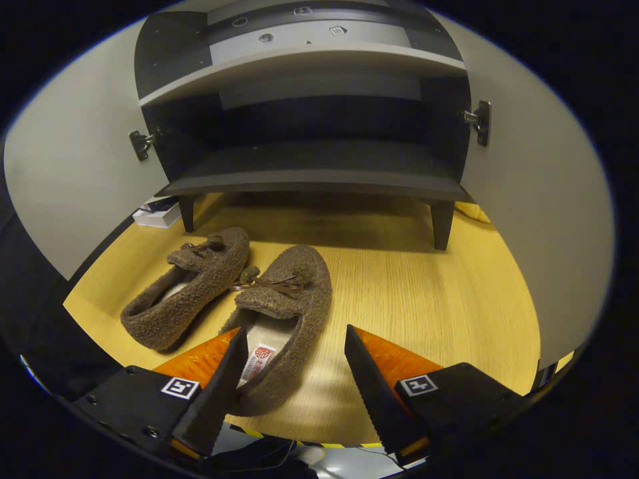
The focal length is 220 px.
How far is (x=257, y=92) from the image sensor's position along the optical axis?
0.390 metres

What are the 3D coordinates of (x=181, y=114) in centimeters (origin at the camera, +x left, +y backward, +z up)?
(26.5, -28.6, 29.3)

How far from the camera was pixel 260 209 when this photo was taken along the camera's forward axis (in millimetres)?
432

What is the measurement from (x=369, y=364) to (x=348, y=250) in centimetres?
24.4

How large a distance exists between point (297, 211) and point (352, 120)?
280 mm

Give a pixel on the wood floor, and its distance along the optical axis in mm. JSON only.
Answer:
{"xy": [433, 299], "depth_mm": 249}

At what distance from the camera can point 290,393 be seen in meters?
0.162

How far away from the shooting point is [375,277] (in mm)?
285

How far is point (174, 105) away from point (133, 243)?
38.1 cm

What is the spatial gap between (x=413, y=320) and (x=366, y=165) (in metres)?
0.246

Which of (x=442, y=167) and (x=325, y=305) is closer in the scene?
(x=325, y=305)

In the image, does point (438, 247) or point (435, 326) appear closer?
point (435, 326)

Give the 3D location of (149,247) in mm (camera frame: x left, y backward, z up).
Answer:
(370, -357, -18)

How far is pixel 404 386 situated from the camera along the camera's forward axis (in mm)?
64

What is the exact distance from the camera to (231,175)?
29.0 centimetres

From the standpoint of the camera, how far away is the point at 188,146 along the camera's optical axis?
1.101 ft

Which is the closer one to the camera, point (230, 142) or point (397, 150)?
point (397, 150)

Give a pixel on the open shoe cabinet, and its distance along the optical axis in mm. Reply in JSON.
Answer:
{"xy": [307, 166], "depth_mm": 290}

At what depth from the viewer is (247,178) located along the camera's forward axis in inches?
10.78
